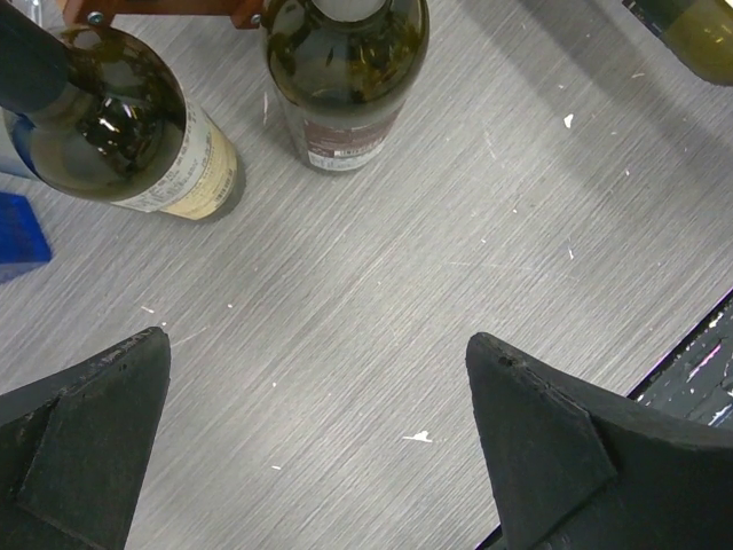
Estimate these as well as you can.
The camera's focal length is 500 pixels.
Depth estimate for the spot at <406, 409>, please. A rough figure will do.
41 centimetres
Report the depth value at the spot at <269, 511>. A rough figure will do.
40 centimetres
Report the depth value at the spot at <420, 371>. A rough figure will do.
41 centimetres
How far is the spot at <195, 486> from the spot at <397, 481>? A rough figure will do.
17 centimetres
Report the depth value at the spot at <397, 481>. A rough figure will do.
41 centimetres
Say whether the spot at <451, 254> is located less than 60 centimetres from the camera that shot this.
yes
